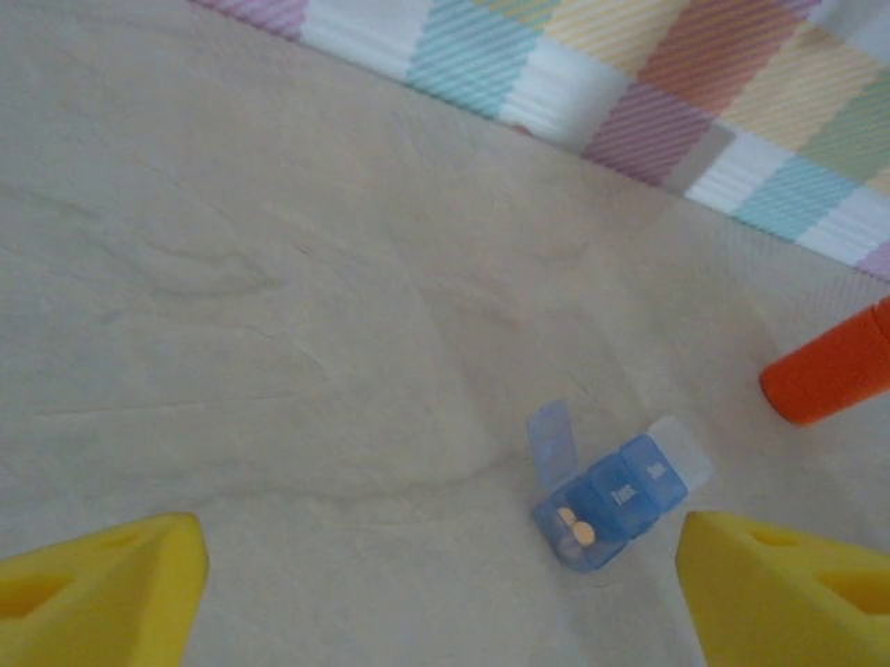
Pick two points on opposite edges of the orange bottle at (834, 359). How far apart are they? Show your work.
Actual size ~ 5.0 cm
Endpoints: (820, 334), (857, 401)
Size in pixels = sqrt((857 - 820)**2 + (401 - 334)**2) = 77 px
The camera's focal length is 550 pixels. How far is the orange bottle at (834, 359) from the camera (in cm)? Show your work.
Distance from the camera = focal length * actual size / size in pixels = 550 * 5.0 / 77 = 35.7 cm
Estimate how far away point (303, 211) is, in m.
0.332
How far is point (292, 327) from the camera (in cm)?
28.4
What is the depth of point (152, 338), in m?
0.252
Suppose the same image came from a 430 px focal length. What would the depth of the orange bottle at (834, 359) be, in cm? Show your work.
Distance from the camera = focal length * actual size / size in pixels = 430 * 5.0 / 77 = 27.9 cm
